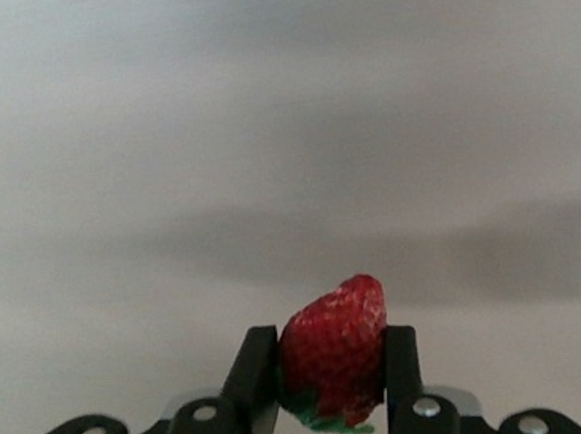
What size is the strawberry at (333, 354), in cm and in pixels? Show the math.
Physical span ≈ 3.2 cm
Opposite edges: (333, 291), (333, 431)
Span in pixels = 431 − 291 = 140 px
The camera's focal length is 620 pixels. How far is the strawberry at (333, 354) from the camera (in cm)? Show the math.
Distance from the camera = focal length × physical span ÷ span in pixels = 620 × 3.2 ÷ 140 = 14.2 cm
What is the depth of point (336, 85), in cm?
21.0
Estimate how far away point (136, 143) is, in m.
0.239
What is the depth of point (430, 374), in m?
0.234
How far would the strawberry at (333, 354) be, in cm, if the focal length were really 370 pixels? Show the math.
Distance from the camera = focal length × physical span ÷ span in pixels = 370 × 3.2 ÷ 140 = 8.5 cm
